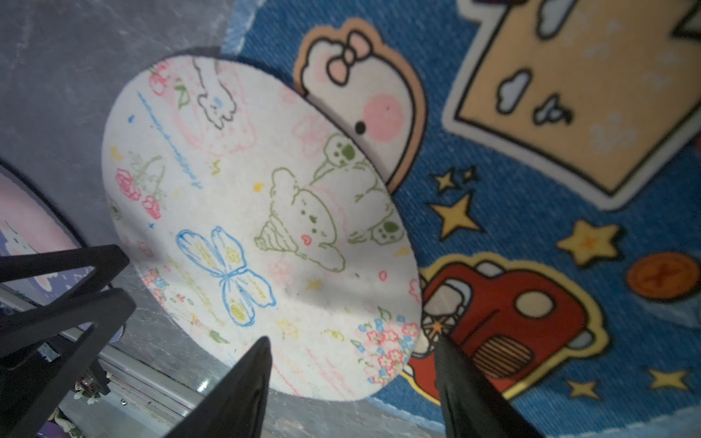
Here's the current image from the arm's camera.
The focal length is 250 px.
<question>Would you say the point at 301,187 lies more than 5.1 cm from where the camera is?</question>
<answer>Yep</answer>
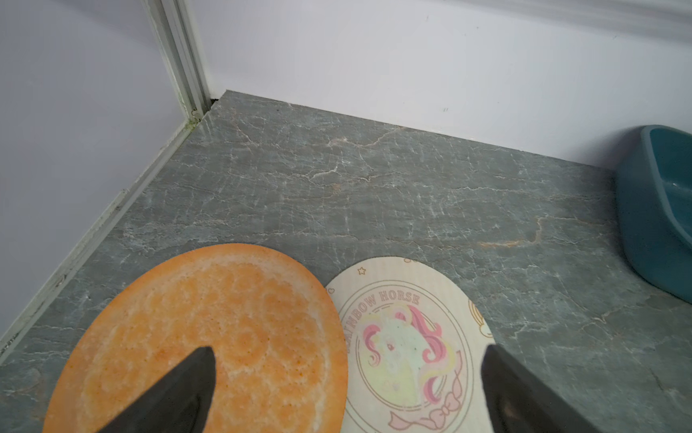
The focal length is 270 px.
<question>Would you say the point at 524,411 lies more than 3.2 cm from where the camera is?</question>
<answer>Yep</answer>
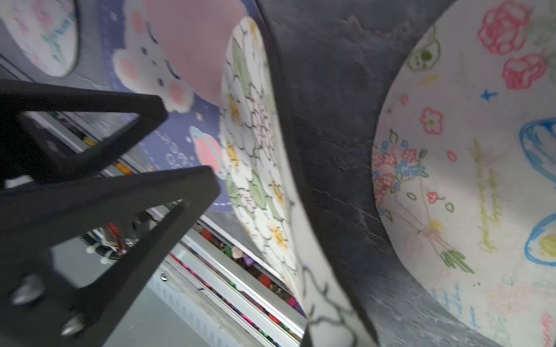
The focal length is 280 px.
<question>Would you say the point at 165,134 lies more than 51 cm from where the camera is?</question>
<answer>Nope</answer>
